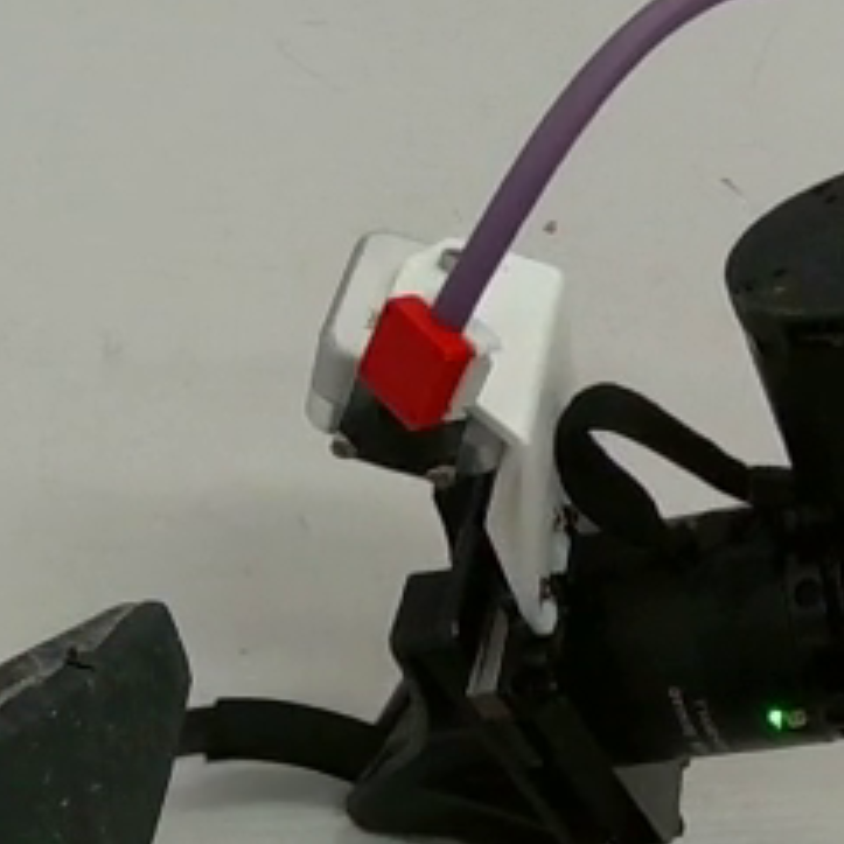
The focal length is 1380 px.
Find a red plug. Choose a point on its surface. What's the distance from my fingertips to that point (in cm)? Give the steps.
Where the fingertips would meet: pixel (550, 641), depth: about 14.9 cm
Red plug: pixel (418, 362), depth: about 25.5 cm
Forward = object depth - fingertip depth = 25.5 - 14.9 = 10.6 cm
Right of the fingertips: about -2.8 cm
Down from the fingertips: about -4.0 cm
Straight-line distance = sqrt(forward^2 + right^2 + down^2) = sqrt(10.6^2 + (-2.8)^2 + (-4.0)^2) = 11.7 cm
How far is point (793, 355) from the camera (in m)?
0.243
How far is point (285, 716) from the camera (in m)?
0.392
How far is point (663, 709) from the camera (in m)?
0.302
